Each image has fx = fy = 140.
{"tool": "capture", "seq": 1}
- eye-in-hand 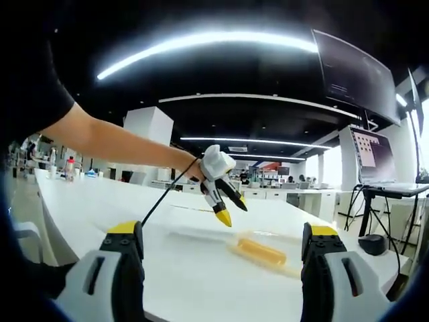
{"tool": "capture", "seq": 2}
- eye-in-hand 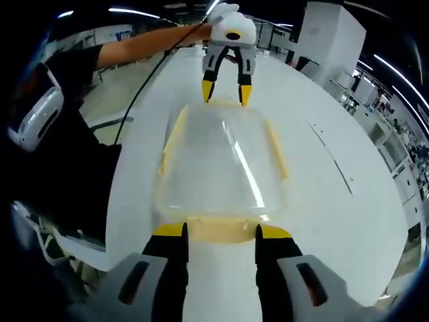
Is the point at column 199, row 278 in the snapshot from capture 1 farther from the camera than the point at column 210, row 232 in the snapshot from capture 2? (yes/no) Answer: yes
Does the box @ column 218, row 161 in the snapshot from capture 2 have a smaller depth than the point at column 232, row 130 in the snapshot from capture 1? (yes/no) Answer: yes
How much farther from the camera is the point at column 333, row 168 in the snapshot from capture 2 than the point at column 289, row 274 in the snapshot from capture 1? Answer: 0.14m
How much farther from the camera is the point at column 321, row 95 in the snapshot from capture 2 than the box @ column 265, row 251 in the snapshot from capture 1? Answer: 0.46m
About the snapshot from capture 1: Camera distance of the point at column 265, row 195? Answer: around 2.43m
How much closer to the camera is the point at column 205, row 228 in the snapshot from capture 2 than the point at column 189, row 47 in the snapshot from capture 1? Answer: 1.53m
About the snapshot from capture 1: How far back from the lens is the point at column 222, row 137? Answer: around 5.37m
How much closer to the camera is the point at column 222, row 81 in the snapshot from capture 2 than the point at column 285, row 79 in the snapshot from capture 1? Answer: 1.70m
